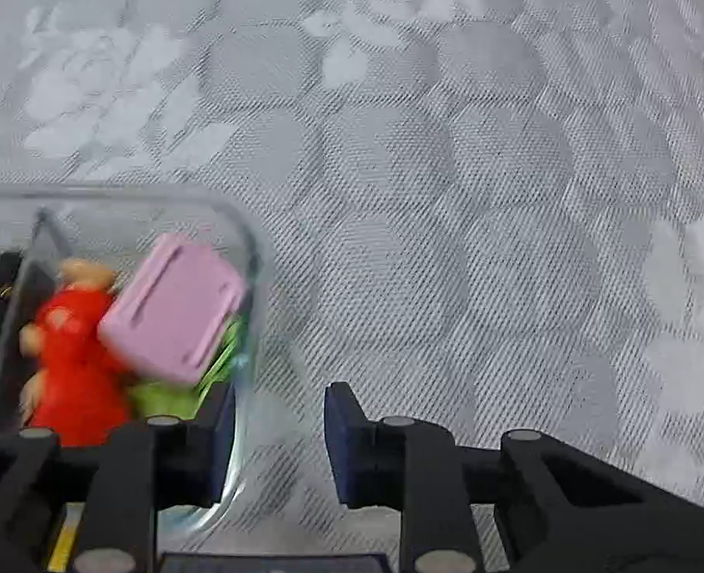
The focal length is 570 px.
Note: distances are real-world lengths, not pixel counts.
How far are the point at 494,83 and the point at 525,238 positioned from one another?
10.6 centimetres

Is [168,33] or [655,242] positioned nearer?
[655,242]

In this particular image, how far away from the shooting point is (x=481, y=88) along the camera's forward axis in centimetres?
32.5

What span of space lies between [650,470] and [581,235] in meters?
0.12

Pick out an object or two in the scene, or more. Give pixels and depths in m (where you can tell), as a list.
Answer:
- pink box [176, 320]: 0.220 m
- grey quilted mattress [429, 85]: 0.325 m
- green packet [167, 397]: 0.224 m
- clear glass container [250, 242]

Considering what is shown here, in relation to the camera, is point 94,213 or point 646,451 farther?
point 94,213

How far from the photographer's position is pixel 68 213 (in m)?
0.29

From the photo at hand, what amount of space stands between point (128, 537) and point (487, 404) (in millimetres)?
206

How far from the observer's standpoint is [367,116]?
31.4 centimetres

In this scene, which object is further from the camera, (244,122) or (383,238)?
(244,122)

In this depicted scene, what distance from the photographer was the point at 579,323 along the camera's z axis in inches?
10.31

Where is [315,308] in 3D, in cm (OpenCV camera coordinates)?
(-1.7, 1.0, 26.6)

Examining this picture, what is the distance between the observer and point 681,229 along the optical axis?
0.928ft

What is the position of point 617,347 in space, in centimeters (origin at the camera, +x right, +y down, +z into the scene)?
(12.8, 3.0, 25.6)

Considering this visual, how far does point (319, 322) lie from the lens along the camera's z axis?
26.3 cm

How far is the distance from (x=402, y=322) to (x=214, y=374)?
0.09m

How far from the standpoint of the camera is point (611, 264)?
274mm

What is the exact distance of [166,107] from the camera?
31.9 centimetres
